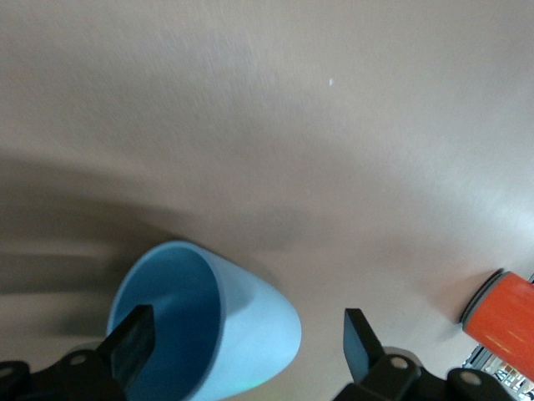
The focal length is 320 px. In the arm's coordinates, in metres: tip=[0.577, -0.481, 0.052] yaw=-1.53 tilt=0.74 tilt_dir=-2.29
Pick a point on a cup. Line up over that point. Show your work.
Cup: pixel (251, 322)
Where the gripper would land: (249, 326)
Offset right in the picture ≈ 0.001 m
Offset up in the picture ≈ 0.003 m
Picture right, in the arm's axes = (cos(yaw), sin(yaw)) = (cos(-1.53), sin(-1.53)) = (0.041, -0.999)
Picture up, in the arm's axes = (-sin(yaw), cos(yaw)) = (0.999, 0.041)
Move = offset right × picture right + offset up × picture up = 0.001 × (0.041, -0.999) + 0.003 × (0.999, 0.041) = (0.003, -0.001) m
New position = tip + move = (0.577, -0.481) + (0.003, -0.001) = (0.580, -0.482) m
Distance to move = √(0.003² + (-0.001)²) = 0.003 m
Lined up before the move (within 0.02 m)? 0.003 < 0.02, so yes
